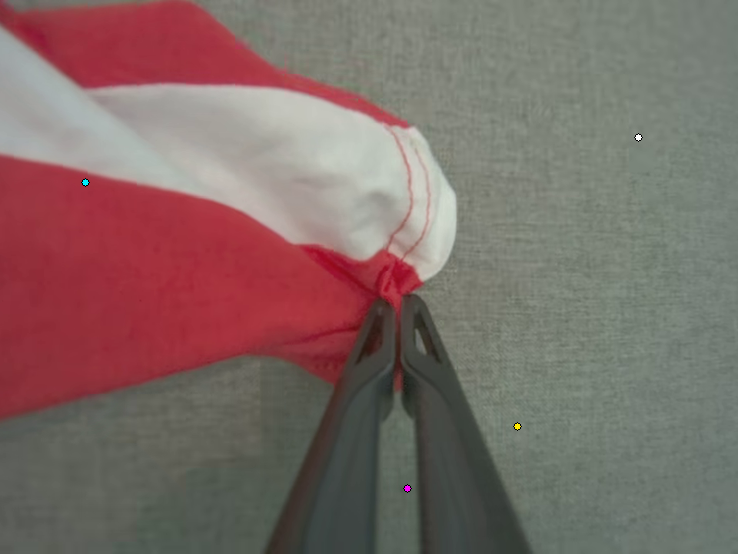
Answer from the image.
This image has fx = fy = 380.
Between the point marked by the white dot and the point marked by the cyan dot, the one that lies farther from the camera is the point marked by the white dot.
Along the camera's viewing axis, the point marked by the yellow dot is 11.0 cm out.
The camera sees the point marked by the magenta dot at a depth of 10.3 cm.
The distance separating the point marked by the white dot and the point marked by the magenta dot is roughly 13.9 cm.
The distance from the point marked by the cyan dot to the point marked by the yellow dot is 13.2 cm.
